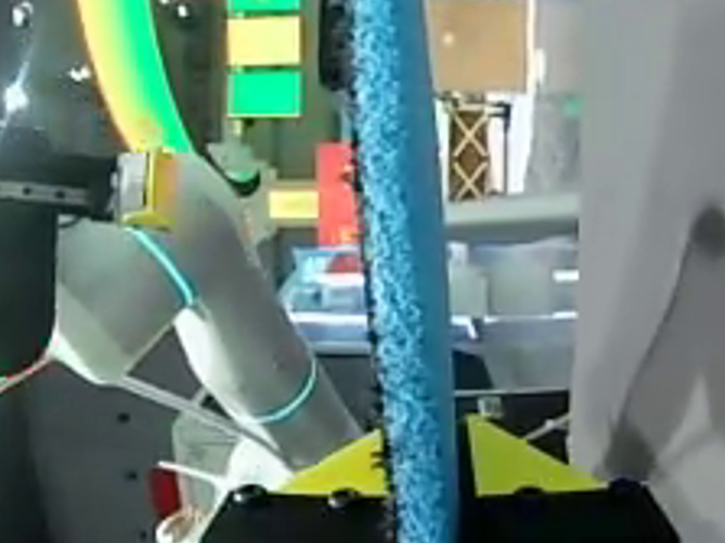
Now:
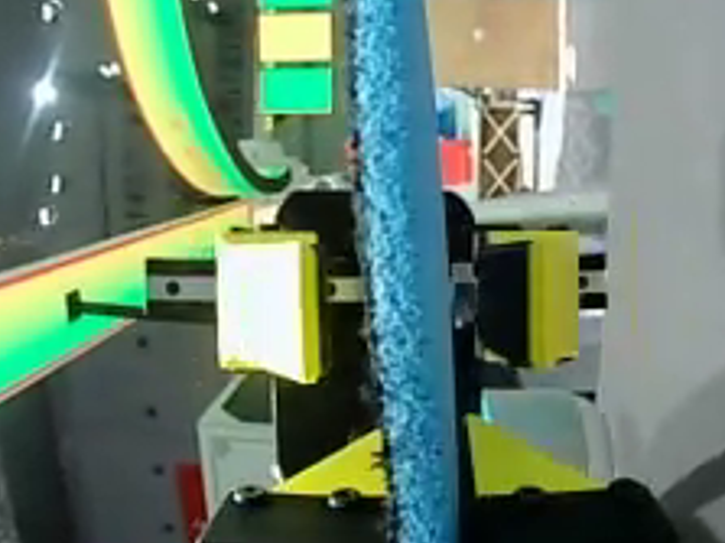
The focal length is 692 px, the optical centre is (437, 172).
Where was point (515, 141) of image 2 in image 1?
[484, 143]
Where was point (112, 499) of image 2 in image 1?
[85, 505]
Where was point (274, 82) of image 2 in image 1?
[243, 86]
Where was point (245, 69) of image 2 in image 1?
[214, 73]
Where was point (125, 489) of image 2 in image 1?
[98, 494]
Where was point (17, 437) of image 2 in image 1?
out of view
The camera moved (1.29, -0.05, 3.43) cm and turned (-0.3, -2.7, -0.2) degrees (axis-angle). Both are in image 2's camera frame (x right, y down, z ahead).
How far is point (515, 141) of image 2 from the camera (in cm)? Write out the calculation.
Match in image 1: (484, 143)
Lens distortion: small
With the camera's turn undone = (484, 143) rotated by (0.3, 2.7, 0.2) degrees = (517, 139)
Disparity in x = 517 - 515 = 2 px, too small to triangulate
Depth ≈ 551.0 cm
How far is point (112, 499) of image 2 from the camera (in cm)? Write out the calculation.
Match in image 1: (85, 505)
Lens distortion: too large to triangulate
Depth ≈ 692.7 cm
